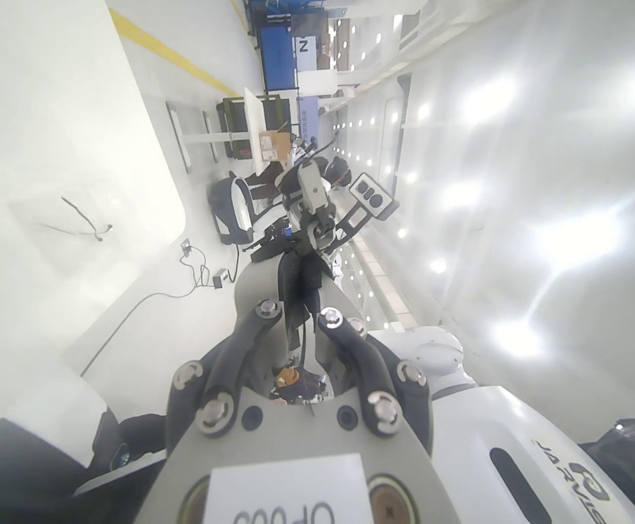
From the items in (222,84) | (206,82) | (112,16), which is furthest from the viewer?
(222,84)

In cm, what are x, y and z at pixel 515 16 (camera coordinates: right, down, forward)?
(322.2, -373.1, 338.7)

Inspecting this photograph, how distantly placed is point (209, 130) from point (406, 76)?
5.44 metres

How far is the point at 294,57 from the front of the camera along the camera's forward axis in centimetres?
494.6

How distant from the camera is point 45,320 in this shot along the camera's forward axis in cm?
23.8

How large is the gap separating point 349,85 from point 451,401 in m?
7.71

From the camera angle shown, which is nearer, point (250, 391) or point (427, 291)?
point (250, 391)

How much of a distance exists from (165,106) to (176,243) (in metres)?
1.01

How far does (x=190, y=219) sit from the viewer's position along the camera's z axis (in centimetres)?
186.5

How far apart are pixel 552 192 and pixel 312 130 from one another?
16.070ft

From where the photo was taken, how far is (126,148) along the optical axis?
37.2cm

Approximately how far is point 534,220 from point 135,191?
489.6cm

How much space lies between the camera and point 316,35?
4788mm

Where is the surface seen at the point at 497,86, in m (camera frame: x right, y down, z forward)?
(3.210, -2.904, 3.691)

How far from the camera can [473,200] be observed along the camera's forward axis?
4.19 metres

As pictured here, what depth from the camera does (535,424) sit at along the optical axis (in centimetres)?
32.9

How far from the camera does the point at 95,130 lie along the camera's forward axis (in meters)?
0.32

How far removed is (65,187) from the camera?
271mm

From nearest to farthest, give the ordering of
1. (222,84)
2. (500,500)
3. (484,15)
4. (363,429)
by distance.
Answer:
(363,429) → (500,500) → (222,84) → (484,15)

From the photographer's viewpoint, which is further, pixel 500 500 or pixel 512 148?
pixel 512 148

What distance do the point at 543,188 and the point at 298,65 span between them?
5.47 metres

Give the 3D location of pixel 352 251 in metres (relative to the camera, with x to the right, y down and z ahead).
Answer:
(1.517, -0.270, 7.032)

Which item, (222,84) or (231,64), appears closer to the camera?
(222,84)
